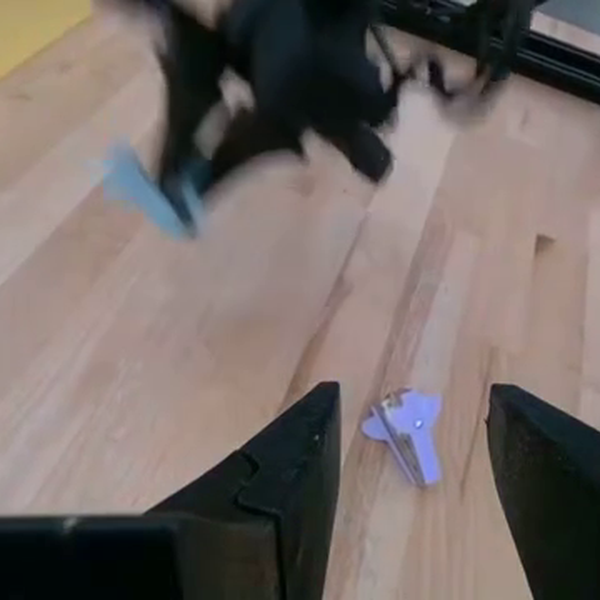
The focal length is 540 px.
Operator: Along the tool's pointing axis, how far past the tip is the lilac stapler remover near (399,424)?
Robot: About 155 mm
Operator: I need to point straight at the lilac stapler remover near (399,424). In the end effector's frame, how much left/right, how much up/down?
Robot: Right: 10 mm; down: 104 mm
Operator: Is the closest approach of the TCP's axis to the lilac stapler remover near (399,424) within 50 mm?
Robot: No
